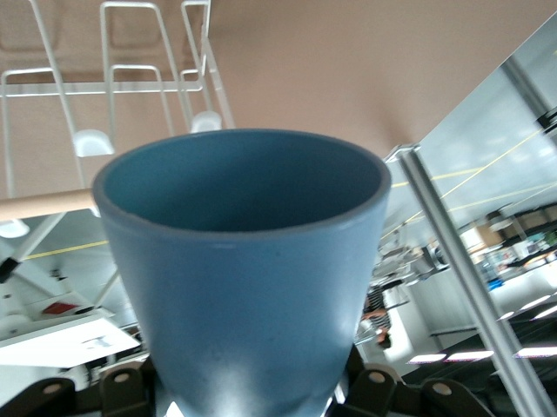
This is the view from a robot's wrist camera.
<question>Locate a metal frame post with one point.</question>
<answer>(452, 252)</answer>
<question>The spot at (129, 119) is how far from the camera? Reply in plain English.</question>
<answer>Close to 41.4 centimetres.</answer>
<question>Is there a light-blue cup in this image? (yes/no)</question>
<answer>Yes.</answer>
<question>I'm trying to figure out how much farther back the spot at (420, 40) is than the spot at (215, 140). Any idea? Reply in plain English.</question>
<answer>Around 33.0 centimetres, I think.</answer>
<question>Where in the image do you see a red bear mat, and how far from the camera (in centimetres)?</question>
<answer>This image doesn't seem to have a red bear mat in it.</answer>
